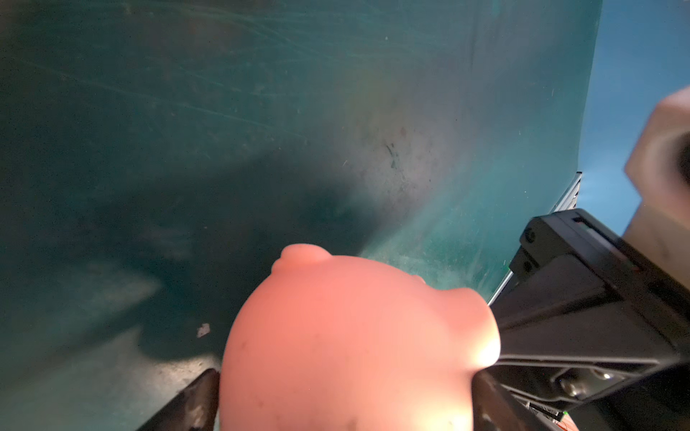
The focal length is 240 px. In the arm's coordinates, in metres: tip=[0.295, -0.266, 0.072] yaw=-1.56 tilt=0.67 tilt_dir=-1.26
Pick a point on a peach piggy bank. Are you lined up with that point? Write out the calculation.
Peach piggy bank: pixel (355, 349)
Going straight down, the gripper lands at: (342, 360)
Offset right in the picture ≈ -0.006 m (measured in the arm's xy plane; from this camera angle, the point appears right of the landing spot)
Offset up in the picture ≈ 0.018 m
Picture right, in the arm's axes = (cos(yaw), sin(yaw)) = (cos(-1.56), sin(-1.56)) = (0.011, -1.000)
Picture up, in the arm's axes = (-sin(yaw), cos(yaw)) = (1.000, 0.011)
Move = offset right · picture right + offset up · picture up = -0.006 · (0.011, -1.000) + 0.018 · (1.000, 0.011) = (0.018, 0.006) m
New position = tip + move = (0.295, -0.266) + (0.018, 0.006) = (0.313, -0.260) m
Length of the move = √(0.018² + 0.006²) = 0.019 m
Lined up (within 0.02 m)? 0.019 < 0.02, so yes
